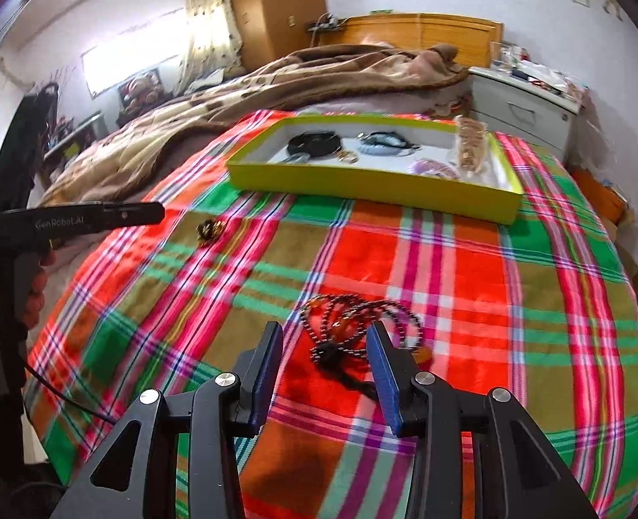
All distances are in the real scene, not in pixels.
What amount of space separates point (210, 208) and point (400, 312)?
0.668 feet

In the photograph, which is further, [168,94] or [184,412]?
[168,94]

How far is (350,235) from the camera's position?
0.639ft

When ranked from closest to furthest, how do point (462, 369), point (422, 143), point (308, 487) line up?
1. point (308, 487)
2. point (462, 369)
3. point (422, 143)

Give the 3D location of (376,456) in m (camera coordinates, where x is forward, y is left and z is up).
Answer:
(0.094, -0.026, -0.091)

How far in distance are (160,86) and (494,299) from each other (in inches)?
101.06

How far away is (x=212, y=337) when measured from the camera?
5.89 inches

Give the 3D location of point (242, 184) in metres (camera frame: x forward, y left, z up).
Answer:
(0.254, 0.078, 0.077)

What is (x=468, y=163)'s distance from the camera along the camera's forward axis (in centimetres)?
21.7

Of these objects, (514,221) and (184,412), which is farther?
(514,221)

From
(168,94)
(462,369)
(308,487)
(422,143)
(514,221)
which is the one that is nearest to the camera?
(308,487)

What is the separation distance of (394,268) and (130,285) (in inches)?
8.66

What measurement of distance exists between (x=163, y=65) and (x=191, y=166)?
2.406 m

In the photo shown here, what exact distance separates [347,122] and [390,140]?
0.065m

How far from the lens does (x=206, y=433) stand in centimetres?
5.2

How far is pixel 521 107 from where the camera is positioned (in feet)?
1.770

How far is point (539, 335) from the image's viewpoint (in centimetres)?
11.8

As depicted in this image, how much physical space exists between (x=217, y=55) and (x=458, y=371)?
2.891 meters

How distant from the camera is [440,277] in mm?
160

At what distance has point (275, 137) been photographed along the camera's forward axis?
1.052ft

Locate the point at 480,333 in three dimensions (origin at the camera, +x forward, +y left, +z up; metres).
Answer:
(0.130, -0.095, -0.043)

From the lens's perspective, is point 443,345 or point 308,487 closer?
point 308,487

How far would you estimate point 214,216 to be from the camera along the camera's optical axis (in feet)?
0.770
